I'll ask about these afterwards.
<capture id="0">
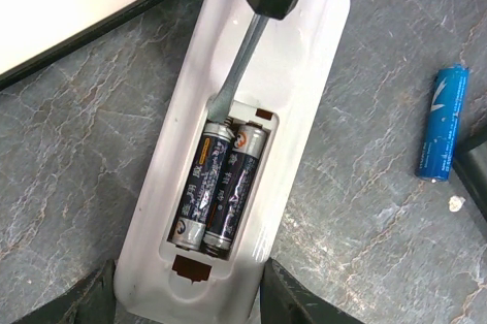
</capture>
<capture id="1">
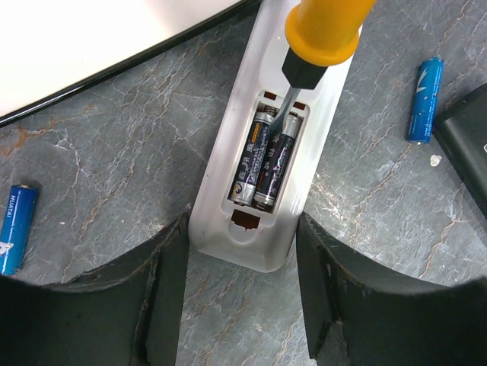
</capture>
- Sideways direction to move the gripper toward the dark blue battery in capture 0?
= right
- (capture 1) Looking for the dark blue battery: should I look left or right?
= right
